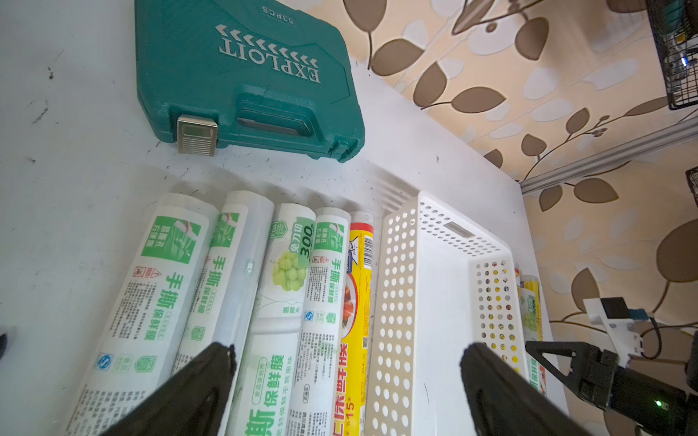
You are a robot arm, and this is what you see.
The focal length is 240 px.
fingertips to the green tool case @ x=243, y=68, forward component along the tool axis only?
Approx. 23.2 cm
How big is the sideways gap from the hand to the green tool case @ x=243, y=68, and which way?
Left by 11.0 cm
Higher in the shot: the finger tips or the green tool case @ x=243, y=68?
The green tool case @ x=243, y=68
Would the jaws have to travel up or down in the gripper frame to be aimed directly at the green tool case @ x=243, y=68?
Up
